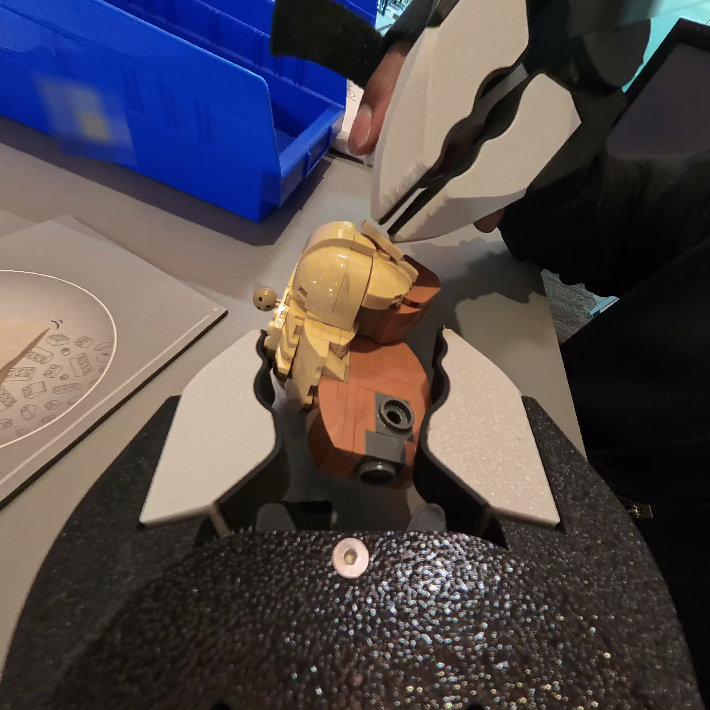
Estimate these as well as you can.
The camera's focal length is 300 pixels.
depth from camera for the grey table at (230, 230)
Measure in cm. Tell me briefly. From the lens, the grey table at (230, 230) is about 24.5 cm away.
depth from camera for the blue divided bin at (173, 96)
Measure in cm. Tell me briefly. From the lens, the blue divided bin at (173, 96) is about 19.0 cm away.
depth from camera for the grey instruction booklet at (96, 345)
Measure in cm. Tell me briefly. From the lens, the grey instruction booklet at (96, 345) is about 15.9 cm away.
depth from camera for the brick-built model at (345, 307)
Measure in cm. Tell me briefly. From the lens, the brick-built model at (345, 307) is about 9.9 cm away.
depth from camera for point (570, 209)
Measure in cm. Tell me briefly. From the lens, point (570, 209) is about 27.4 cm away.
depth from camera for point (413, 81)
Measure in cm. Tell me briefly. From the lens, point (413, 81) is about 9.3 cm away.
